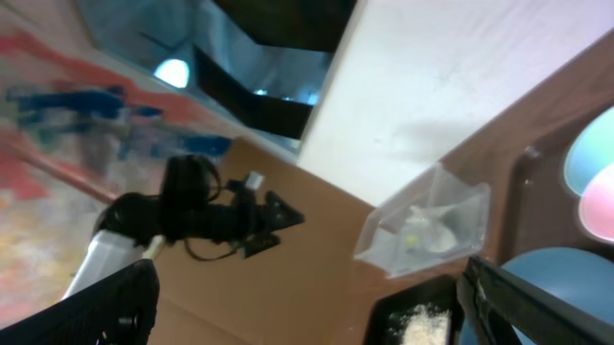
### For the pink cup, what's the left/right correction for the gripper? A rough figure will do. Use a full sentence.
The left-right offset of the pink cup with respect to the end effector is 239 millimeters to the right.

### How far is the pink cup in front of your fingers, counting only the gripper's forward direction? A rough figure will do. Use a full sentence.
The along-axis distance from the fingertips to the pink cup works out to 147 millimeters.

